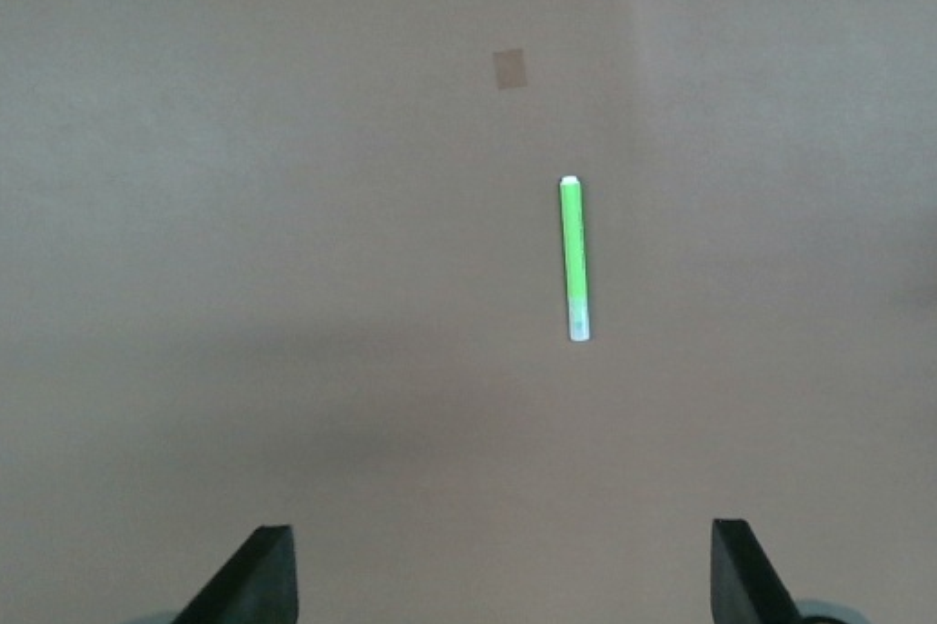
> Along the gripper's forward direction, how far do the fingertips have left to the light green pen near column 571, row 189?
About 40.5 cm, forward only.
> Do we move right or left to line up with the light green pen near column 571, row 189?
Right.
